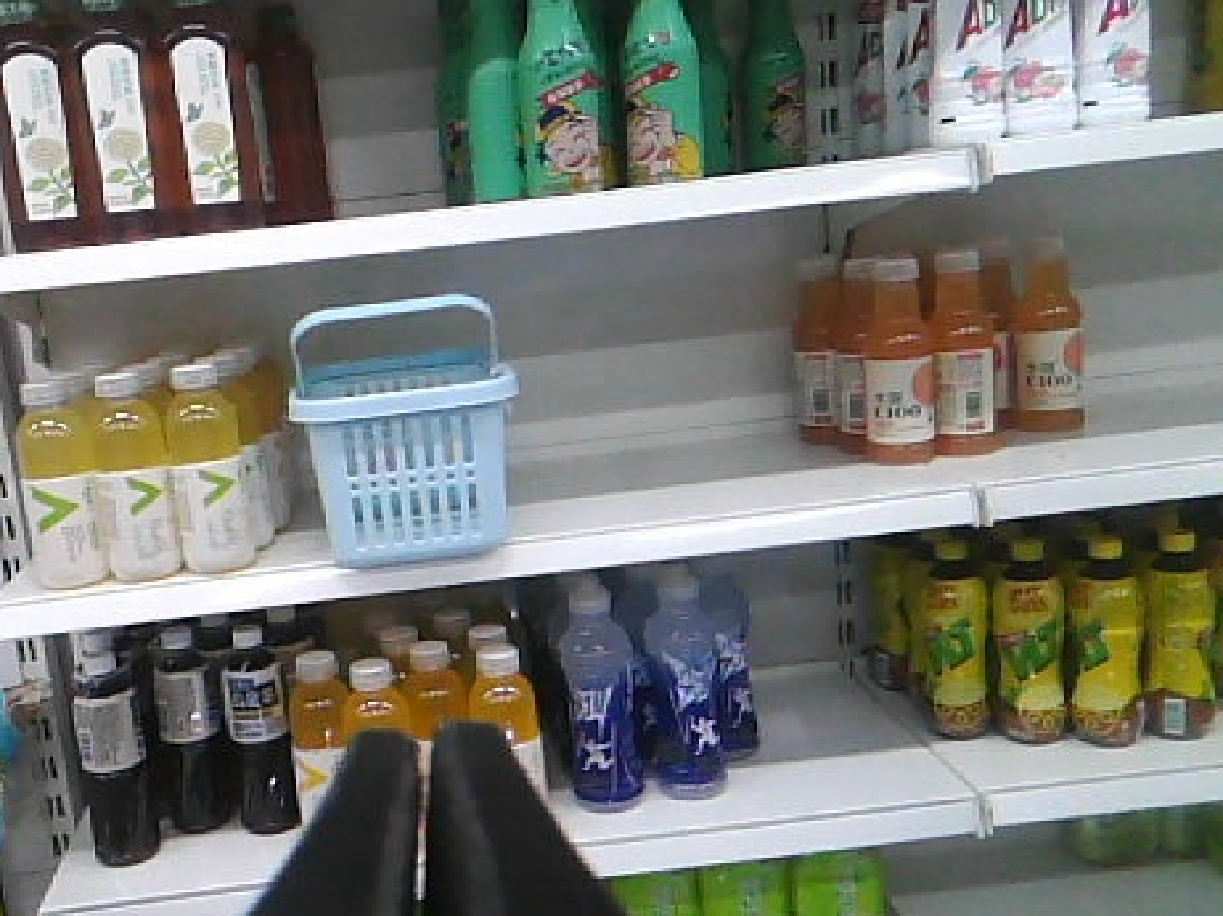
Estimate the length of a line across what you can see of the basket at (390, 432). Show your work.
Actual span ≈ 16.4 cm
Edges: (308, 443), (505, 419)
Apparent span = sqrt((505 - 308)^2 + (443 - 419)^2) = 198 px
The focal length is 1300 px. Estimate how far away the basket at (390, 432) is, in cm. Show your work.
Depth = focal length * actual span / apparent span = 1300 * 16.4 / 198 = 107.7 cm
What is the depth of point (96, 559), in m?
1.15
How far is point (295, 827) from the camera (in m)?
1.29
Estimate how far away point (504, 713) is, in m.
1.19
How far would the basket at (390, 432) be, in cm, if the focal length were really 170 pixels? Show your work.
Depth = focal length * actual span / apparent span = 170 * 16.4 / 198 = 14.1 cm
